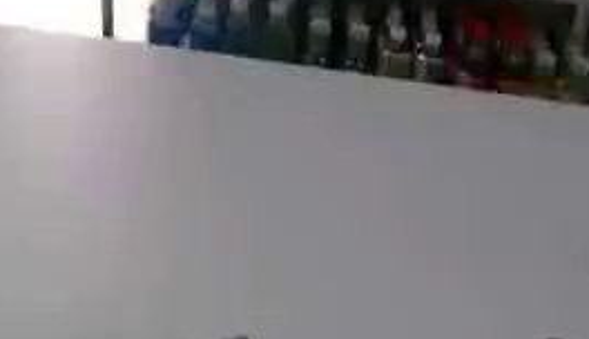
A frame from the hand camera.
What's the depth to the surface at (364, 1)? Roughly 152.2 centimetres.
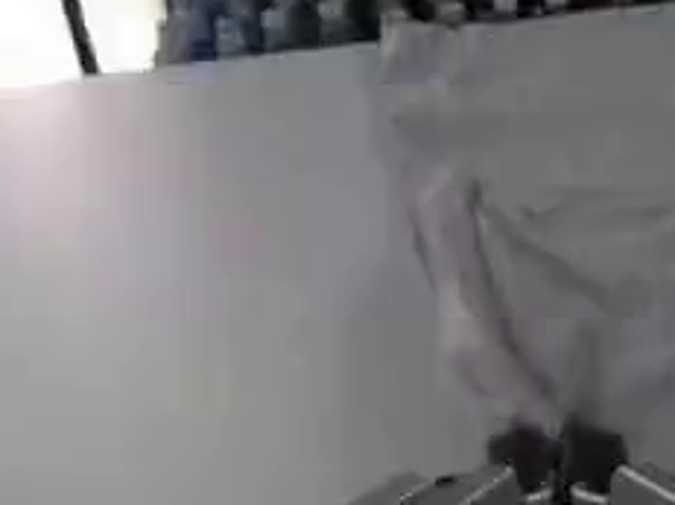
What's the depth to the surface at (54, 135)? Roughly 40.0 centimetres.
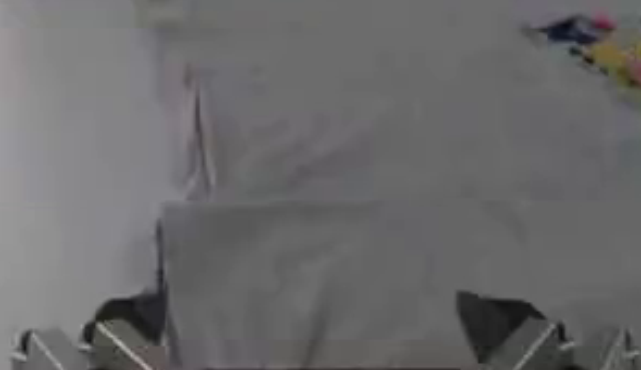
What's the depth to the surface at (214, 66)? Roughly 45.9 centimetres.
